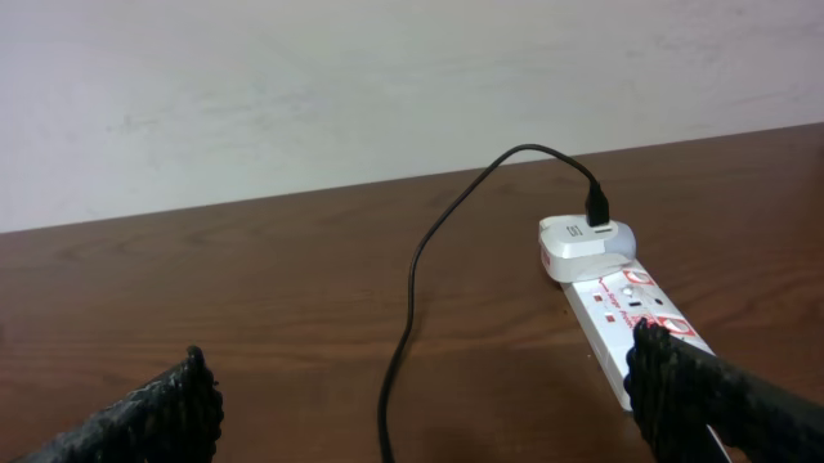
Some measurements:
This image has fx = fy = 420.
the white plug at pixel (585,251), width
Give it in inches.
around 1.8 inches
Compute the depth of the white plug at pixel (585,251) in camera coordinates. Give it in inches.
around 12.6 inches
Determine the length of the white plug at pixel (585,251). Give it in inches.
around 2.8 inches
